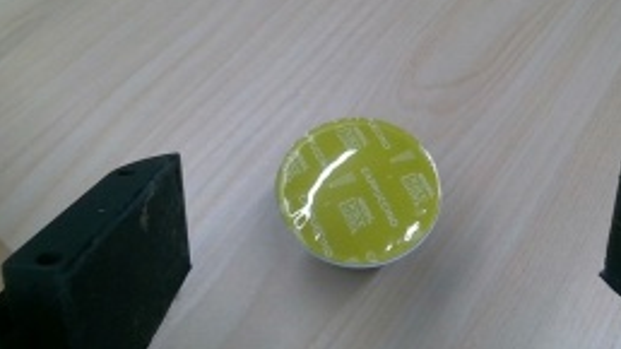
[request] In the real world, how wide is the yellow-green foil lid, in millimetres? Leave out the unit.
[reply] 52
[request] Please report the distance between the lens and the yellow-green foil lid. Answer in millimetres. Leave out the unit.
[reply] 168
